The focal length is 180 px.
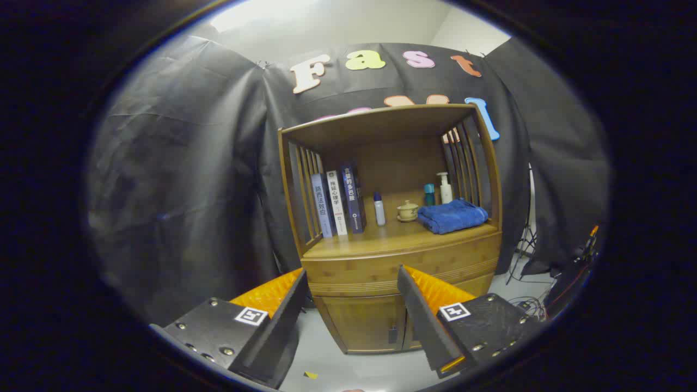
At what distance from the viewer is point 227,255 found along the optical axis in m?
0.51

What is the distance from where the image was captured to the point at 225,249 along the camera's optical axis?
508 millimetres

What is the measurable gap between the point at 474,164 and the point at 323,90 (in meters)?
0.82

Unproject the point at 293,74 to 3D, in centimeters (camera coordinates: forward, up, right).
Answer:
(77.4, 90.6, -35.3)

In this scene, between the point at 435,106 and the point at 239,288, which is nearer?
the point at 435,106

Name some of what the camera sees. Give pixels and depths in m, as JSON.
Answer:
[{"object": "countertop", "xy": [392, 237], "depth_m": 0.496}]

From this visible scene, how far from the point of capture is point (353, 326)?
1.414 feet

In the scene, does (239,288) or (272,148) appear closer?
(239,288)

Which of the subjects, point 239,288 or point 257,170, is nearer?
point 239,288

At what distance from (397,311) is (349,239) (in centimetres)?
29.8

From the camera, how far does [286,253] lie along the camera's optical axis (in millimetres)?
800

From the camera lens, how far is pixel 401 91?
0.70 meters

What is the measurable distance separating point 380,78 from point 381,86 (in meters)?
0.07

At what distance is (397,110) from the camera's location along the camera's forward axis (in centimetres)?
39.5

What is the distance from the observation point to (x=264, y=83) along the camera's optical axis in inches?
28.93

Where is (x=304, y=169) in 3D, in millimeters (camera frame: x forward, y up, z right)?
(567, 129, -155)

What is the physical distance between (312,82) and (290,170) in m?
0.74

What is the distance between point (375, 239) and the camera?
1.648 feet
